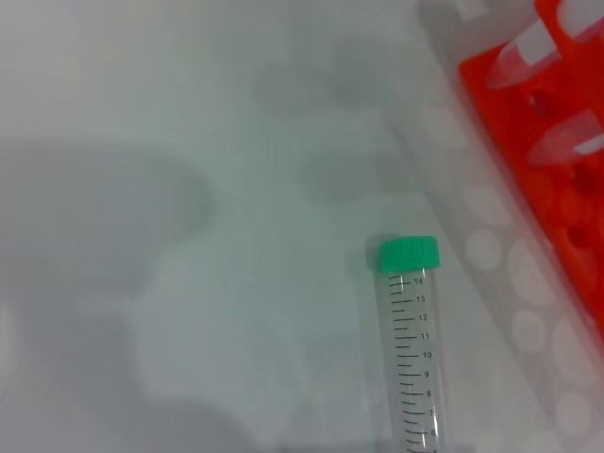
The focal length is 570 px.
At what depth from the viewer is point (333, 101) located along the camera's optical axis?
8.56 inches

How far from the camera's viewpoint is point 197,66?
0.20 m

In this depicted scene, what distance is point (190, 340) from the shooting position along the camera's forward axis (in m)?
0.18

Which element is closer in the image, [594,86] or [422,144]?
[594,86]

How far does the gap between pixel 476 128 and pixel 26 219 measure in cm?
17.1

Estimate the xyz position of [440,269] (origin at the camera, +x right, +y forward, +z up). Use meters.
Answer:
(0.055, 0.218, -0.015)

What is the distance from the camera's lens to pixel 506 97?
23.2cm

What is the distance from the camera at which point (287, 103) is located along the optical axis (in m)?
0.21

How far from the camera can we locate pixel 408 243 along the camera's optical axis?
0.20m

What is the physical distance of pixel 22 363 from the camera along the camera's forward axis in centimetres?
16.4

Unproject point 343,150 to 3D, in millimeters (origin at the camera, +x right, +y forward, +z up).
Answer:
(18, 215, 30)

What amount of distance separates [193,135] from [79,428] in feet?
0.32

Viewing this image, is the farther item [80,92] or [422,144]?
[422,144]

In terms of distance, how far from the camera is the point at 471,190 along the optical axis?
230 mm

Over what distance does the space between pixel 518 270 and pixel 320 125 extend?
98mm

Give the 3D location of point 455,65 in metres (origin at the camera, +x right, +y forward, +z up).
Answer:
(0.066, 0.240, 0.068)

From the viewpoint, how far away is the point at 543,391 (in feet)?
0.73

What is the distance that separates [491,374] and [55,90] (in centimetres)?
18.1

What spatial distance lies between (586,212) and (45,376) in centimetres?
20.6

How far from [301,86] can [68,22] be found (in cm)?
8.1
